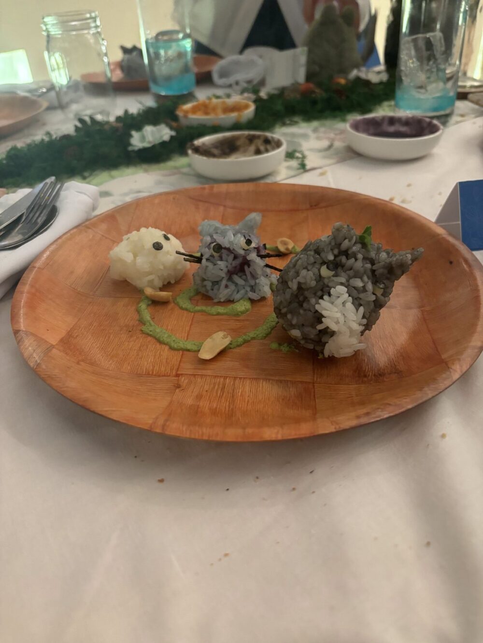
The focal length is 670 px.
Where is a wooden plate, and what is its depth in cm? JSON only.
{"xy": [143, 83], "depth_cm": 89.2}
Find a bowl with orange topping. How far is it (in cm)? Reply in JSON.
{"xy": [216, 112], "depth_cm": 74.0}
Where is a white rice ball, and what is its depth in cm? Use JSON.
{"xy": [148, 258], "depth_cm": 47.4}
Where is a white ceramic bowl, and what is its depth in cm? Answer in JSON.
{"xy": [393, 136], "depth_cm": 68.1}
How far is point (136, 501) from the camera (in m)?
0.369
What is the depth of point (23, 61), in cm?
77.1
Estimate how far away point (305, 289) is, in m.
0.414
